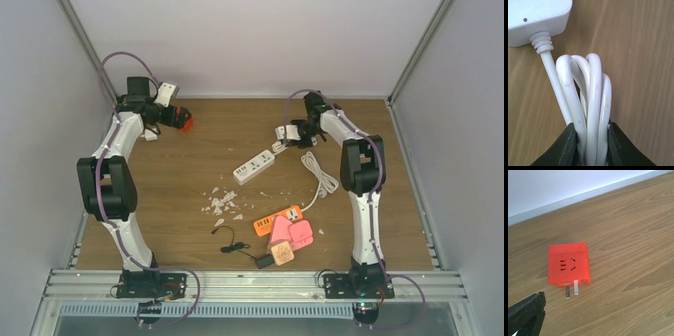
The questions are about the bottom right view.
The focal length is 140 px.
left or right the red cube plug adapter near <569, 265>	Left
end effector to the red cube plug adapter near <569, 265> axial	11 centimetres
